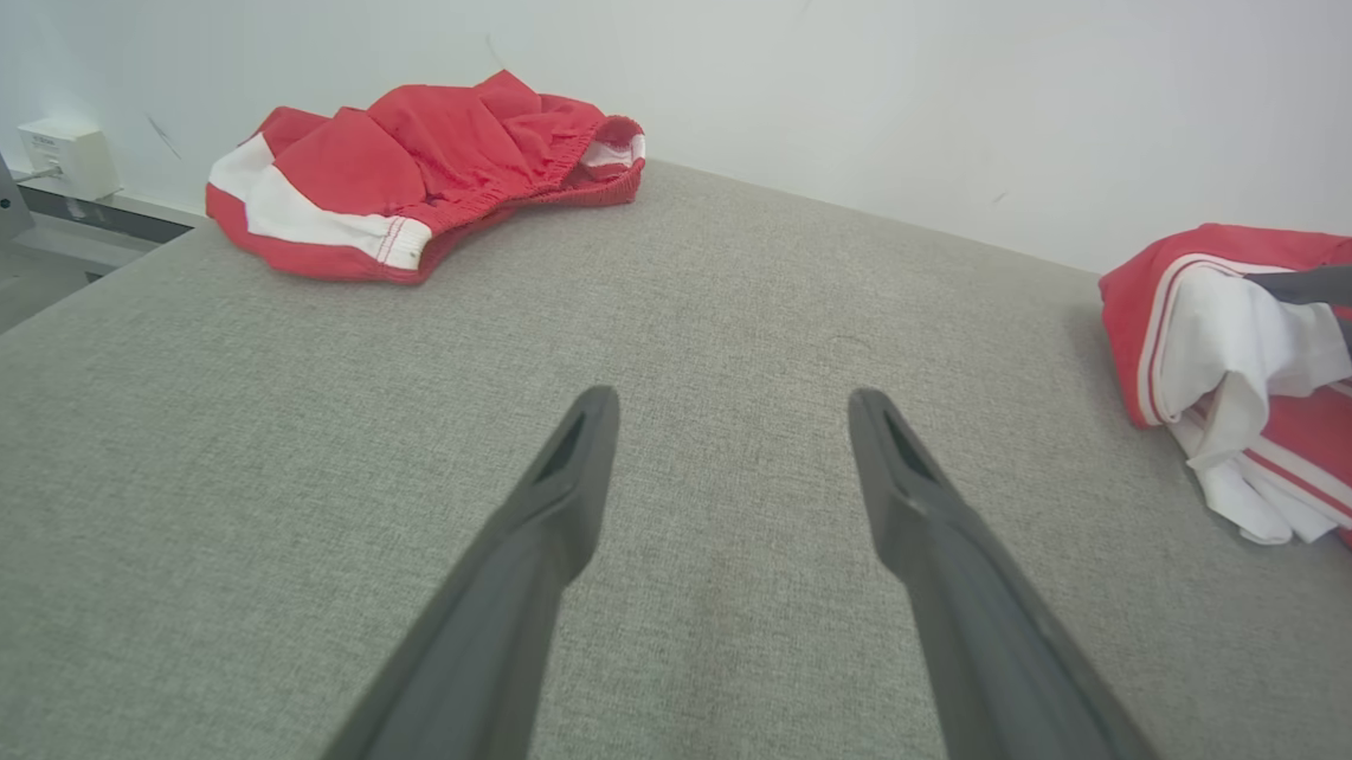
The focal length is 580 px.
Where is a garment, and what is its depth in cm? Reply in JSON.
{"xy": [351, 193], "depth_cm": 29.2}
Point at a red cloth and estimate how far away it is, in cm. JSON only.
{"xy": [1324, 436], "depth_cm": 24.8}
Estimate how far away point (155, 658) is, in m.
0.153
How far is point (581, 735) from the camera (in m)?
0.159
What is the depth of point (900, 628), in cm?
19.2
